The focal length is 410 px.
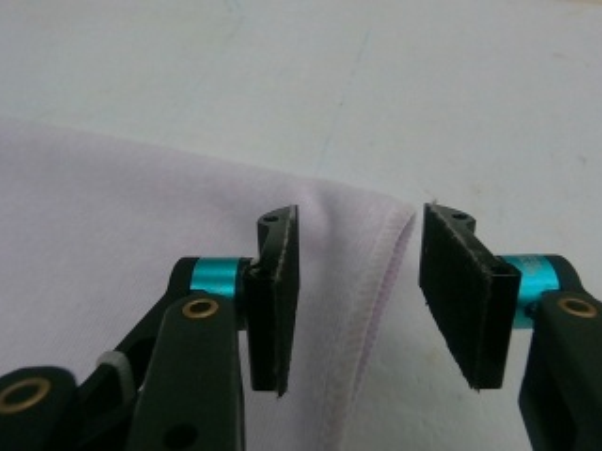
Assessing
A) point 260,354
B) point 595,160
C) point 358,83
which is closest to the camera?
point 260,354

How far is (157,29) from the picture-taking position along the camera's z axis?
232mm

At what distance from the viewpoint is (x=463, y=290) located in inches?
3.09

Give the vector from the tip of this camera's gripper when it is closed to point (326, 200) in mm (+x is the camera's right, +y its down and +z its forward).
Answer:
(-5, -15, 28)

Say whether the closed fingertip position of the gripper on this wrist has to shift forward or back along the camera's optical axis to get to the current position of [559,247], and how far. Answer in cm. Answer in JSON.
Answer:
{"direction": "forward", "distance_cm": 2.5}

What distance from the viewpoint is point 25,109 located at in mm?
205

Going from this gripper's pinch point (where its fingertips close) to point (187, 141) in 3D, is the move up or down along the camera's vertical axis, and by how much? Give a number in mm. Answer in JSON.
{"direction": "up", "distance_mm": 43}

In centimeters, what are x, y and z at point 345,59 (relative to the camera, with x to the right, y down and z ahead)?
(2.2, -8.3, 20.2)

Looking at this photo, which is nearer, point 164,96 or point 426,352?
point 426,352

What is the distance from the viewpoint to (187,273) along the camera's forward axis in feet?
0.266

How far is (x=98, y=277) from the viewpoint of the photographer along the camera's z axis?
0.149 m

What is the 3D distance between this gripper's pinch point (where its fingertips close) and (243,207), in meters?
0.060

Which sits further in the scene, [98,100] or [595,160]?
[98,100]

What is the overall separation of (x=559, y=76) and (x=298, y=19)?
13.5cm

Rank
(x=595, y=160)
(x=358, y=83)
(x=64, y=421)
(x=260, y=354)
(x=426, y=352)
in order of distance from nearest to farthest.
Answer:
(x=64, y=421)
(x=260, y=354)
(x=426, y=352)
(x=595, y=160)
(x=358, y=83)

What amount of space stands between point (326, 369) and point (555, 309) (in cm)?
5.9

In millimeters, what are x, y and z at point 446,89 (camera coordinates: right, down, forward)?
(67, -62, 183)

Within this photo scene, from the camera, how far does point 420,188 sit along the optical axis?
0.509 feet

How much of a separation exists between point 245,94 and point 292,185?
0.218 ft

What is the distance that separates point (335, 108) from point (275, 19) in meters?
0.080

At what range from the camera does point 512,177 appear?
154mm

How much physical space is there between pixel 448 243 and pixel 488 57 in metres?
0.149

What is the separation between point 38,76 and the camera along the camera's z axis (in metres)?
0.219

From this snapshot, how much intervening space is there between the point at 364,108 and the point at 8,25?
8.76 inches

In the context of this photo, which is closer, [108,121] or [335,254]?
[335,254]

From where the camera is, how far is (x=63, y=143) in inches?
7.43

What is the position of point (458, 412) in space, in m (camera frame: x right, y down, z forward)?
(0.044, 0.053, 0.113)
